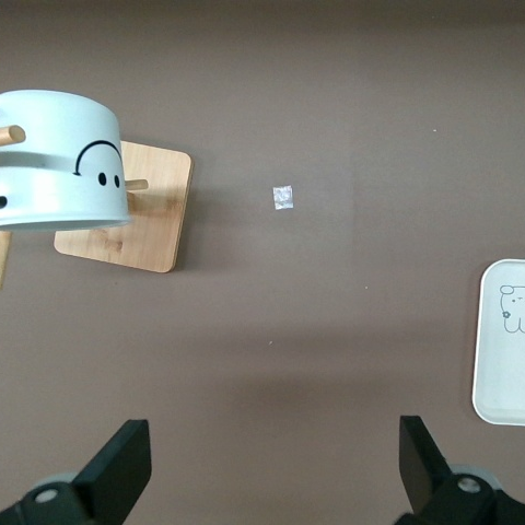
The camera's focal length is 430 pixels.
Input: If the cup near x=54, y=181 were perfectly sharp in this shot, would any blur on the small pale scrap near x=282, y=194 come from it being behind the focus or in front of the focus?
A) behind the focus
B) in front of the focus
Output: A
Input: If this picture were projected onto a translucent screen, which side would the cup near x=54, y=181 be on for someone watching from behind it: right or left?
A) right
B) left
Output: A
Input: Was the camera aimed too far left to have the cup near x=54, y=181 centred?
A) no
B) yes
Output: A
